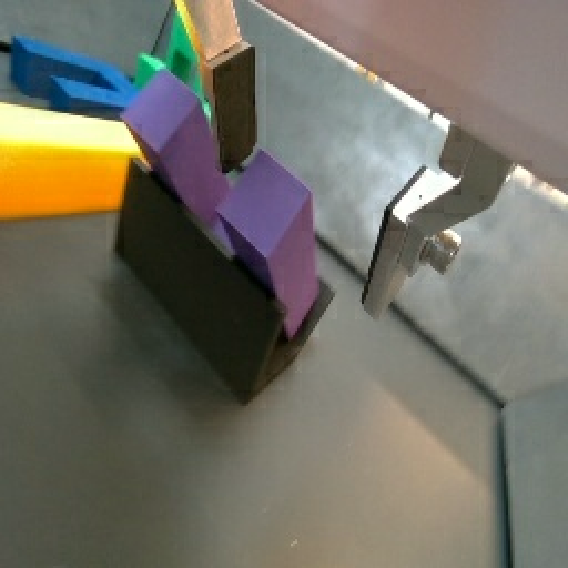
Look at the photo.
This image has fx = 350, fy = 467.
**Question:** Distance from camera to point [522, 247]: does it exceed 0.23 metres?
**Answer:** Yes

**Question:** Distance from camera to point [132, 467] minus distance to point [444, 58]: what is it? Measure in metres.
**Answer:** It's 0.080 metres deeper.

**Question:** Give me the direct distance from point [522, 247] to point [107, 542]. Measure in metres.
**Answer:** Approximately 0.427 metres.

